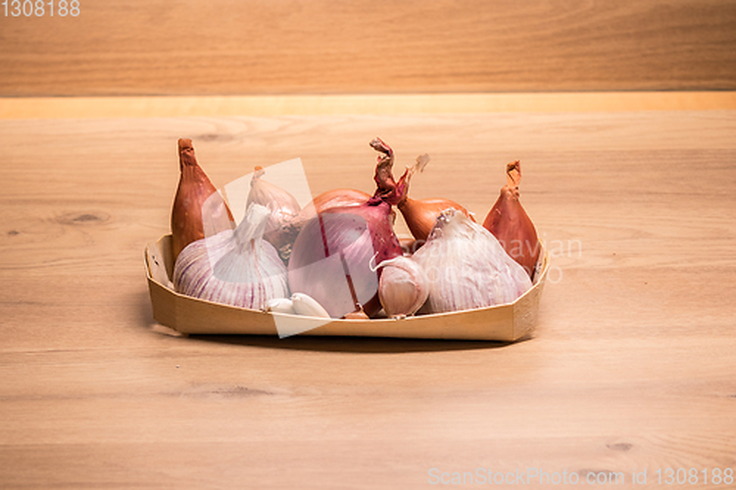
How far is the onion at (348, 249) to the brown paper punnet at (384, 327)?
4.5 cm
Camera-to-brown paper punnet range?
62.3 cm
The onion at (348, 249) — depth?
61.9 cm
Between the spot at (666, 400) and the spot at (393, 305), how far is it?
14.6 cm
